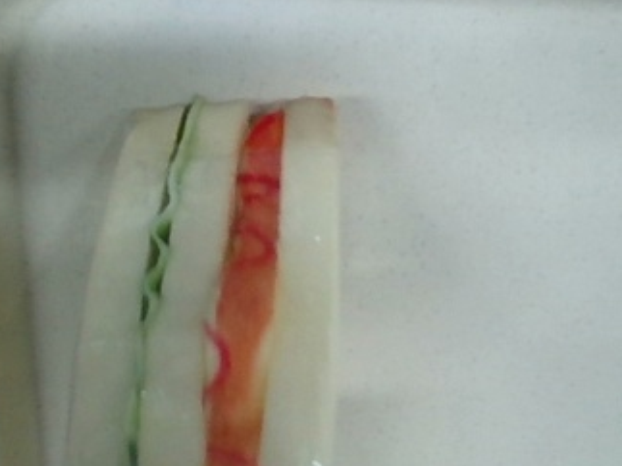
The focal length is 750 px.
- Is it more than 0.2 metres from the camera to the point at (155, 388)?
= No
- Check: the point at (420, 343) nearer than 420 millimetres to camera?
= Yes
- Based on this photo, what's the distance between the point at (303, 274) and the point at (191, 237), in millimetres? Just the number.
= 23
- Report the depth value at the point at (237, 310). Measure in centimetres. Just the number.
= 13.6
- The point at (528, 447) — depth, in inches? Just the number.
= 8.5
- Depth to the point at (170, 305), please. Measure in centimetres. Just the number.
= 13.8
